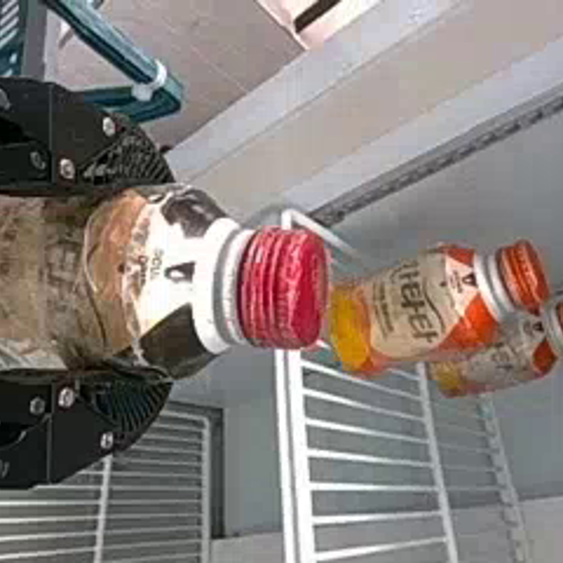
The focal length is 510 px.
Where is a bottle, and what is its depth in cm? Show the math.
Position in the image: (423, 310)
Opposite edges: (331, 340), (543, 270)
Span in the image = √((543 − 331)² + (340 − 270)²) = 223 px
Physical span ≈ 13.1 cm
Distance = focal length × physical span / span in the image = 510 × 13.1 / 223 = 30.0 cm
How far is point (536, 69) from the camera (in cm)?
26.8
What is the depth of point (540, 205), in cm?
38.4
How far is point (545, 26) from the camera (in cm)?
24.6
